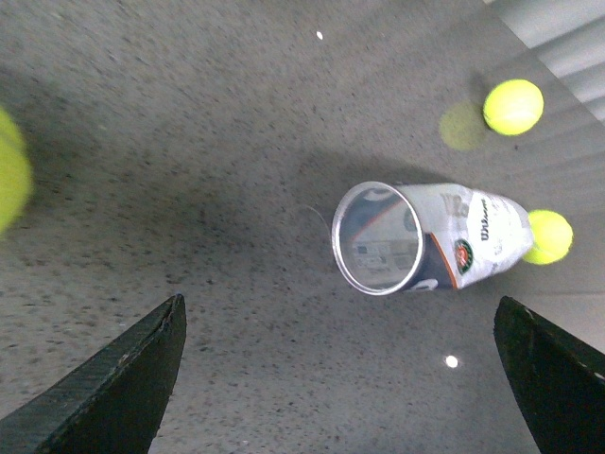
<question>how far should the hand go to the side and up or down to be in front of the yellow ball at (15, 169)</question>
<answer>109 millimetres left / 23 millimetres up</answer>
<question>210 millimetres forward along the gripper axis — would that still leave it short of the can? Write 1 for yes and 0 for no.</question>
<answer>0</answer>
<question>Please say if the can is on the left or right of the tool.</question>
<answer>right</answer>
<question>What forward advance puts the fingertips level with the yellow ball at (15, 169)?</question>
<answer>48 millimetres</answer>
